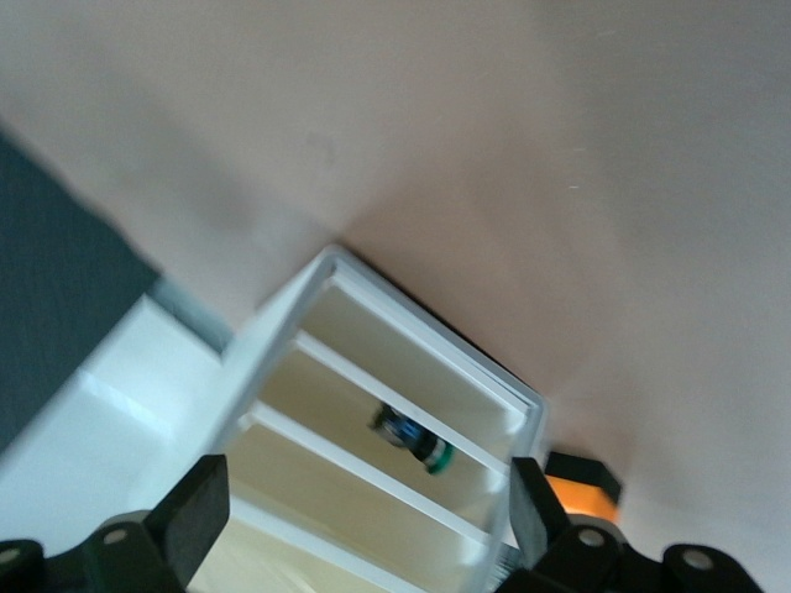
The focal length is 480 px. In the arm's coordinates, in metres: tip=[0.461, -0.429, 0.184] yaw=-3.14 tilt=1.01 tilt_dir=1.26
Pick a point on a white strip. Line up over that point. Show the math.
White strip: pixel (267, 416)
Where the gripper would land: (534, 142)
Offset right in the image ≈ -0.119 m
Offset up in the image ≈ -0.185 m
Image right, in the arm's axes = (cos(yaw), sin(yaw)) = (cos(-3.14), sin(-3.14)) = (-1.000, -0.002)
Image up, in the arm's axes = (-sin(yaw), cos(yaw)) = (0.002, -1.000)
Move = offset right × image right + offset up × image up = -0.119 × (-1.000, -0.002) + (-0.185) × (0.002, -1.000) = (0.119, 0.185) m
Target = tip + move = (0.461, -0.429) + (0.119, 0.185) = (0.580, -0.244) m
Distance to move = √(0.119² + 0.185²) = 0.220 m
Already lined up (within 0.02 m)? 0.220 ≥ 0.02, so no
